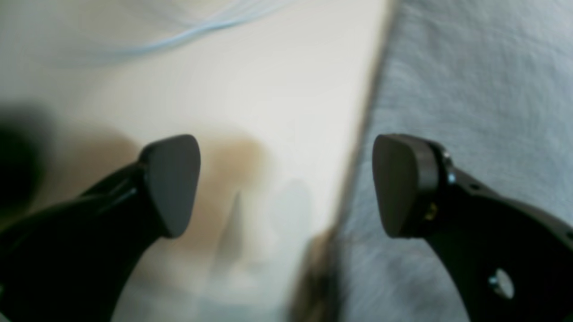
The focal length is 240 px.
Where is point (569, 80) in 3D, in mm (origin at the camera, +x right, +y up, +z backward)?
(223, 66, -189)

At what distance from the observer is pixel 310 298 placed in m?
0.170

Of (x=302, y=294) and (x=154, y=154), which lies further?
(x=302, y=294)

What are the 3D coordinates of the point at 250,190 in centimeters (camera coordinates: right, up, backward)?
(-3.1, -2.0, -18.1)

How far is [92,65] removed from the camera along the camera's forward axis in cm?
19.4

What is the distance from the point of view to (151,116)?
0.625 ft

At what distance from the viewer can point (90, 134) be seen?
0.615 feet

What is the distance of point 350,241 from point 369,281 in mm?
30

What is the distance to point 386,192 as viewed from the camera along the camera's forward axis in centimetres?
8.6

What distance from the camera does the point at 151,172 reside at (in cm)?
6.9

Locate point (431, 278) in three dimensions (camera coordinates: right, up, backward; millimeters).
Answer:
(98, -80, -169)

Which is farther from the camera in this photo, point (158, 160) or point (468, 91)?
point (468, 91)

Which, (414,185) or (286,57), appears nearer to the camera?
(414,185)

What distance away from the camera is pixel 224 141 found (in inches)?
7.33

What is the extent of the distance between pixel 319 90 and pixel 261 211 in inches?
4.08

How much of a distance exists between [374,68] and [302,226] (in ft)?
0.445

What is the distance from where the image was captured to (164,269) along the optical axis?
0.176m

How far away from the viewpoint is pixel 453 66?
0.631 ft

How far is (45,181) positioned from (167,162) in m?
0.182

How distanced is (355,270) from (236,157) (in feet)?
0.391
